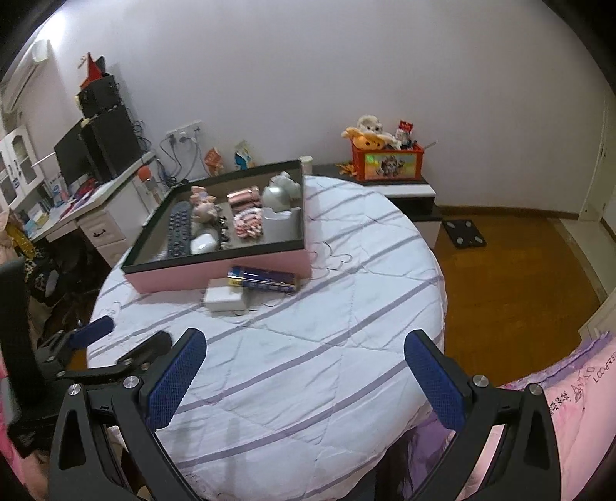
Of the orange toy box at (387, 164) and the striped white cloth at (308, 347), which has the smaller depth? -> striped white cloth
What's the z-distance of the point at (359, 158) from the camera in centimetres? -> 97.0
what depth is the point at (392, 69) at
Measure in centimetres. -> 81.3
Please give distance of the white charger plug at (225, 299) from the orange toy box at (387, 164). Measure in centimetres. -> 99.1
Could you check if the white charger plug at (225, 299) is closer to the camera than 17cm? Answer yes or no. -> no
